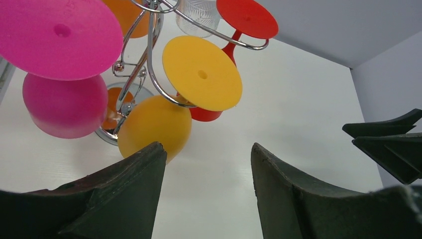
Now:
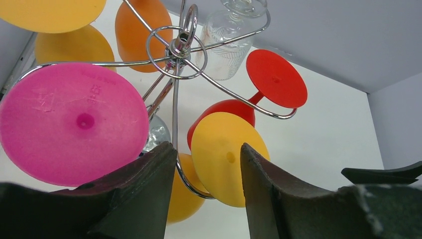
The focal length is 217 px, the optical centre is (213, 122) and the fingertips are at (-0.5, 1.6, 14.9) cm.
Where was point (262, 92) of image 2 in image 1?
[237, 29]
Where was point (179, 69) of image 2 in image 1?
[154, 6]
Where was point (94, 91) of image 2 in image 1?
[70, 6]
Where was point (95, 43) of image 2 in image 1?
out of view
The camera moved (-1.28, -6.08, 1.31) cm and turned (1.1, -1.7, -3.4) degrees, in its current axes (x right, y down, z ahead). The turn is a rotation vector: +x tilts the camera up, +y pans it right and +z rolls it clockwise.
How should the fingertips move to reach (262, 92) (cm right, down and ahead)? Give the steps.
In image 1: (237, 29)
Lens distortion: small
Corrected for the turn = (237, 29) rotated by (-1.1, 1.7, 3.4) degrees = (249, 35)
Shift in y = 35 - 92 = -57 px
Pixels from centre = 35 - 122 = -87 px
Depth = (focal length * move down - pixels from centre * move ahead) / shift = (217 * (-6.08) - (-87) * 1.31) / (-57) = (-1319.36 - (-113.97)) / (-57) = -1205.39 / (-57) = 21.1 cm
Right of the camera = (x - centre x) * depth / focal length = (262 - 213) * 21.1 / 217 = 4.8 cm
Down from the camera = (y - centre y) * depth / focal length = (92 - 122) * 21.1 / 217 = -2.9 cm
From the fingertips = (right, down, depth) - fingertips = (4.8, -2.9, 21.1) - (-0.5, 1.6, 14.9) = (5.3, -4.5, 6.2) cm
Would the fingertips close on that exact spot? no
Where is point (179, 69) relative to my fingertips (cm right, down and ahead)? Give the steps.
In image 1: (154, 6)
Lens distortion: small
Corrected for the turn = (154, 6) rotated by (-1.1, 1.7, 3.4) degrees = (168, 9)
Shift in y = 9 - 69 = -60 px
Pixels from centre = 9 - 122 = -113 px
Depth = (focal length * move down - pixels from centre * move ahead) / shift = (217 * (-6.08) - (-113) * 1.31) / (-60) = (-1319.36 - (-148.03)) / (-60) = -1171.33 / (-60) = 19.5 cm
Right of the camera = (x - centre x) * depth / focal length = (179 - 213) * 19.5 / 217 = -3.1 cm
Down from the camera = (y - centre y) * depth / focal length = (69 - 122) * 19.5 / 217 = -4.8 cm
From the fingertips = (right, down, depth) - fingertips = (-3.1, -4.8, 19.5) - (-0.5, 1.6, 14.9) = (-2.6, -6.4, 4.6) cm
Would the fingertips close on that exact spot? no
